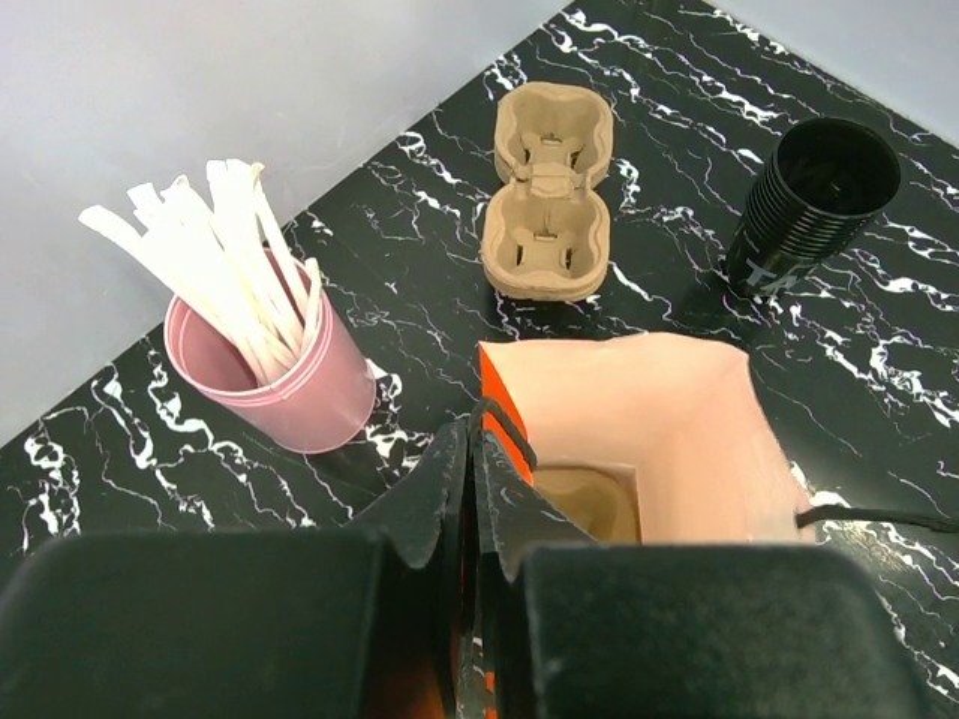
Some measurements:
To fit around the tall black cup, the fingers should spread 8.3 centimetres.
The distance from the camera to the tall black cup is 45.7 centimetres.
